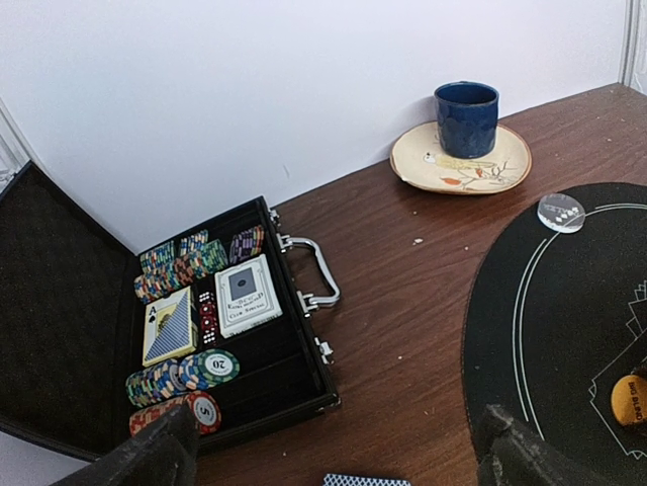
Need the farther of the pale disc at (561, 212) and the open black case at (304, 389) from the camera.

The pale disc.

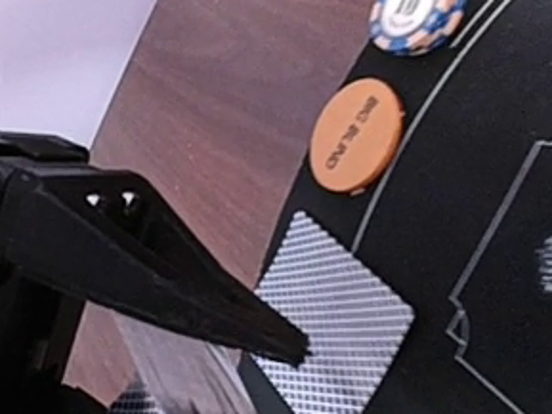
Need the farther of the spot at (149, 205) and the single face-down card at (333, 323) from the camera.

The single face-down card at (333, 323).

